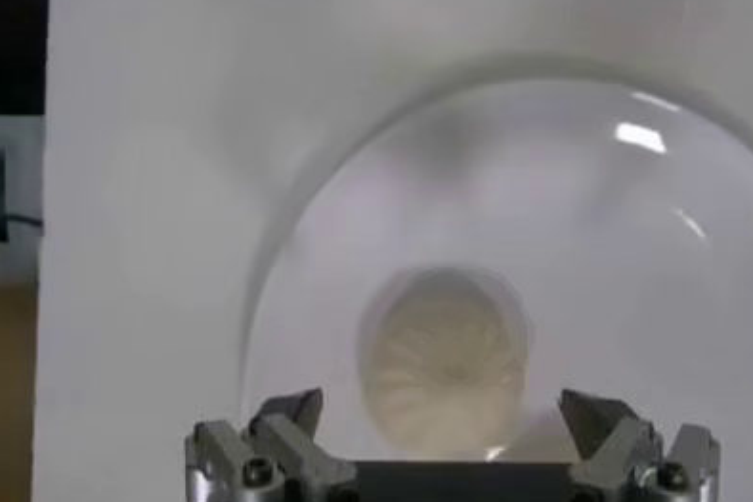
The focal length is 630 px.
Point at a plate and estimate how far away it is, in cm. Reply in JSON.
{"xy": [713, 266], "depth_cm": 32.6}
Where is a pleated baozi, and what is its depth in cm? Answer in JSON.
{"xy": [446, 361], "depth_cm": 32.4}
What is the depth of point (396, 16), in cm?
33.7
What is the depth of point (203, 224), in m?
0.33
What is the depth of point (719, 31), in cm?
34.7
